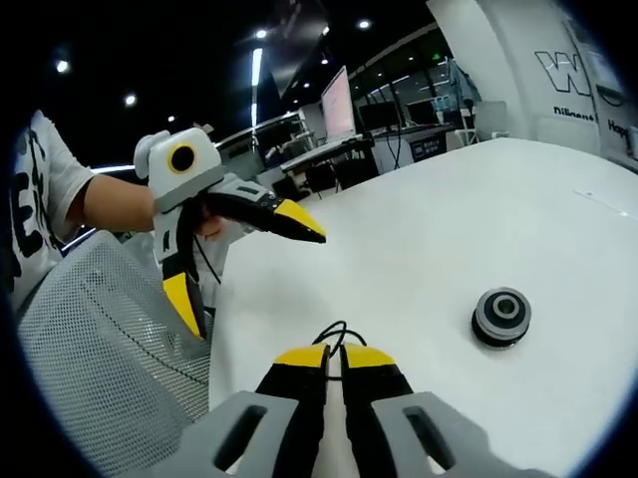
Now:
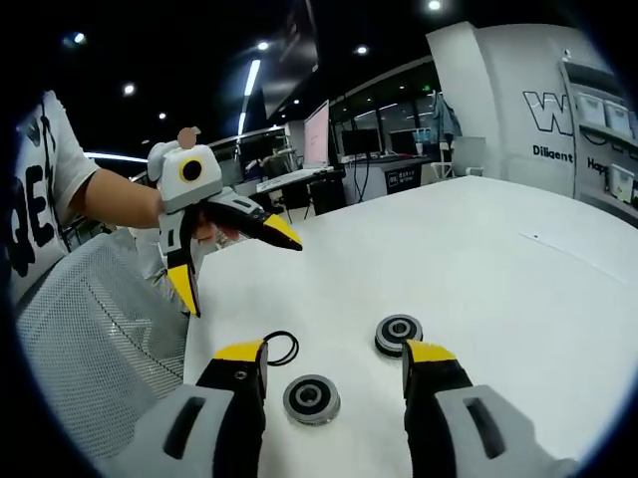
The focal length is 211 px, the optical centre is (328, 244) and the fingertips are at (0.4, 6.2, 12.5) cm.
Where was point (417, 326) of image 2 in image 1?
[525, 303]
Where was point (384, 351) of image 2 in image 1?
[485, 338]
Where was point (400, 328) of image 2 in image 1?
[506, 306]
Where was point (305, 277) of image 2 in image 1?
[340, 261]
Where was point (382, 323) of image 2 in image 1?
[483, 299]
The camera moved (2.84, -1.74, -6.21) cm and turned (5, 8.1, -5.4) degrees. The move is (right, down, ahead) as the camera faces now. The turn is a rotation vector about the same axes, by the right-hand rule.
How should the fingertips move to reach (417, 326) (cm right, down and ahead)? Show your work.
Same point in image 1: (525, 303)
Lens distortion: too large to triangulate
Depth by eye ≈ 16.4 cm
Right of the camera ≈ 7.8 cm
Down from the camera ≈ 7.2 cm
From the fingertips = (right, down, depth) − fingertips = (7.8, 7.2, 16.4) − (0.4, 6.2, 12.5) = (7.4, 1.0, 3.9) cm
Would the fingertips close on that exact spot? no
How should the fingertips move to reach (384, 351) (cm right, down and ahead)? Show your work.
Same point in image 1: (485, 338)
Lens distortion: too large to triangulate
Depth by eye ≈ 16.0 cm
Right of the camera ≈ 4.8 cm
Down from the camera ≈ 9.2 cm
From the fingertips = (right, down, depth) − fingertips = (4.8, 9.2, 16.0) − (0.4, 6.2, 12.5) = (4.4, 3.0, 3.5) cm
Would the fingertips close on that exact spot? no
